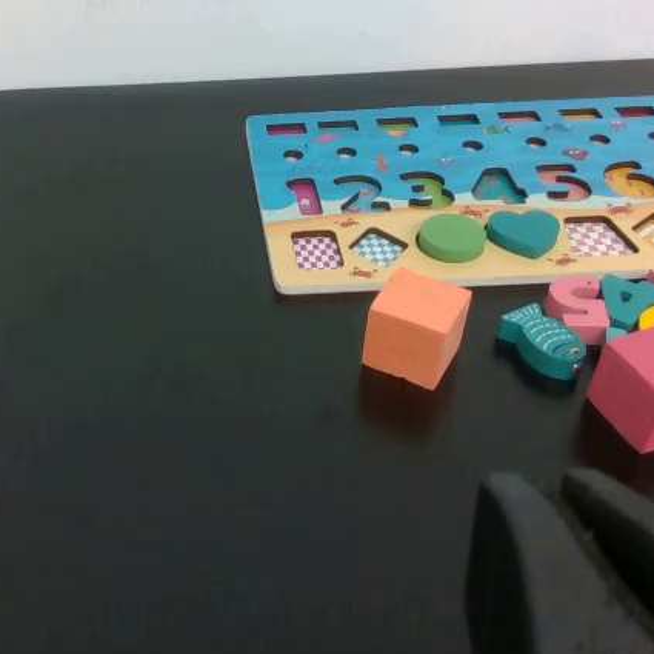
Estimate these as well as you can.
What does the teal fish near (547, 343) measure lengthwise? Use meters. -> approximately 0.042 m
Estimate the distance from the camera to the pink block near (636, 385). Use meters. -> approximately 0.393 m
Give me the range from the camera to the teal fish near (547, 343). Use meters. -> approximately 0.437 m
